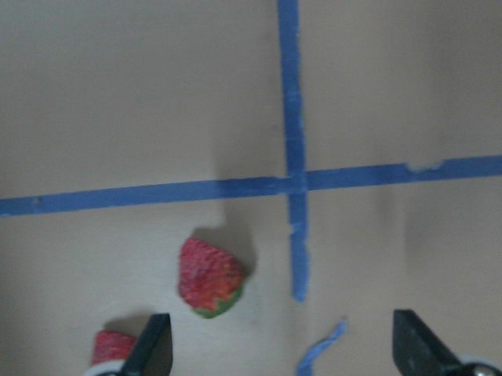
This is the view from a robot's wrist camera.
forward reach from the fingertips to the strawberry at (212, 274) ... 2 centimeters
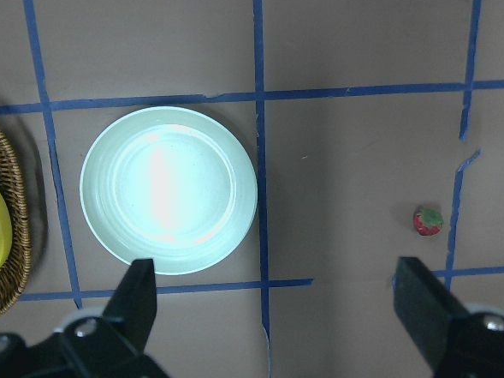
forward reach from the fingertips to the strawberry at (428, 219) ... 31 centimeters
